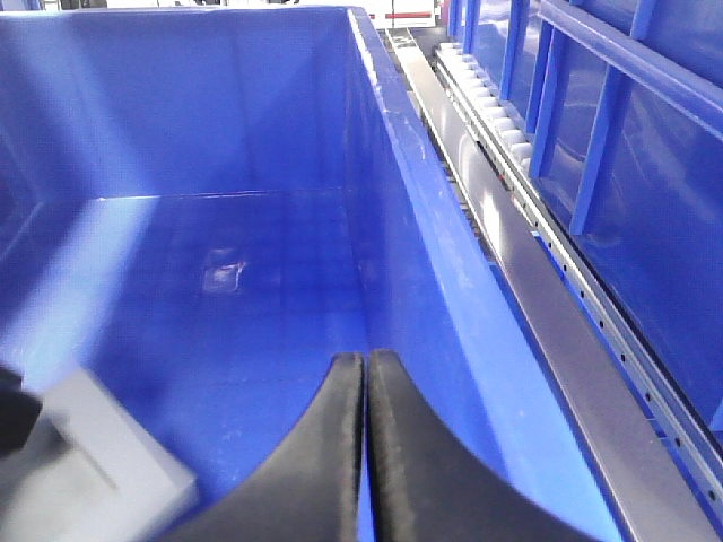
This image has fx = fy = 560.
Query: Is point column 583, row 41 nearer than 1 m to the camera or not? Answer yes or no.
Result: yes
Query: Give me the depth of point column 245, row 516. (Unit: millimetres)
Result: 62 mm or so.
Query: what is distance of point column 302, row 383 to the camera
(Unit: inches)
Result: Approximately 13.7 in.
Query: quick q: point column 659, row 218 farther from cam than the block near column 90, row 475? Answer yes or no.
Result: yes
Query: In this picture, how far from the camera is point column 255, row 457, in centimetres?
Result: Somewhere near 30.5 cm.
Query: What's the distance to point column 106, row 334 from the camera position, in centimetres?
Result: The camera is 38.6 cm from point column 106, row 334.
